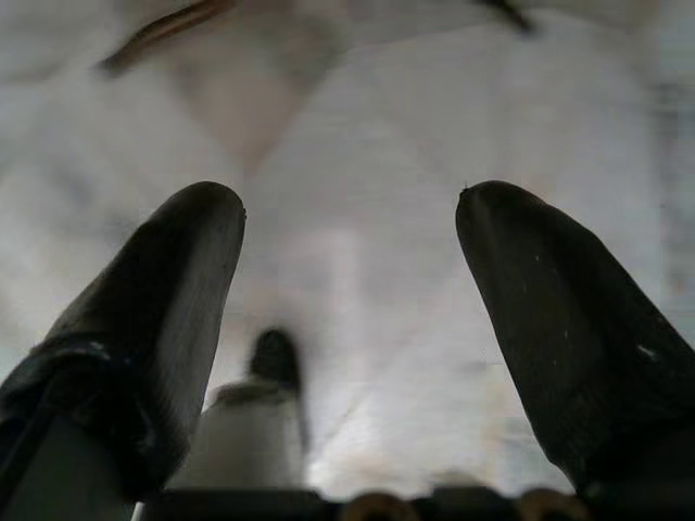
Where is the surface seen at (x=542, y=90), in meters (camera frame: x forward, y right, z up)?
(0.768, 0.341, 0.291)

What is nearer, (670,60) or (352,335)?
(352,335)

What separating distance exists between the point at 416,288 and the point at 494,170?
272 millimetres

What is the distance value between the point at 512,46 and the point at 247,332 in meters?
0.659

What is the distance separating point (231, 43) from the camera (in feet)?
2.369

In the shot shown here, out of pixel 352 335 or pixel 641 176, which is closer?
pixel 352 335

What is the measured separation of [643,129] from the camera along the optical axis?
2.547ft

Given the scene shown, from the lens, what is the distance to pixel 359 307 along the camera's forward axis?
616 mm

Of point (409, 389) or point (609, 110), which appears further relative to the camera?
point (609, 110)

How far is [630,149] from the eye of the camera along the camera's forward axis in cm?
77.4

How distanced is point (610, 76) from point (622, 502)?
90.4 centimetres

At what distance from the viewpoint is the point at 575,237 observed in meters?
0.069

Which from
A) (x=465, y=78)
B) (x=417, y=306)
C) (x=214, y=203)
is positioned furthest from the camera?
(x=465, y=78)

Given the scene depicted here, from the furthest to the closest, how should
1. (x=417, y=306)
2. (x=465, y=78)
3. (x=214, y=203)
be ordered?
1. (x=465, y=78)
2. (x=417, y=306)
3. (x=214, y=203)

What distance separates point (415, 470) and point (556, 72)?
0.705 m

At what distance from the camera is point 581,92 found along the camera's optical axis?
0.773 m

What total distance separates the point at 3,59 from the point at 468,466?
0.984 meters

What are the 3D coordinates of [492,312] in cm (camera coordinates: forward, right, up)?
(9.1, 3.0, -1.2)

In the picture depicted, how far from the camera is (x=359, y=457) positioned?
624 mm

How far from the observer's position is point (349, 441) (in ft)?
2.042

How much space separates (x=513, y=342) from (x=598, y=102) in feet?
2.813

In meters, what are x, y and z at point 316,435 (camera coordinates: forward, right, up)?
(0.624, -0.046, -0.257)

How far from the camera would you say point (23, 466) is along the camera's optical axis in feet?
0.169
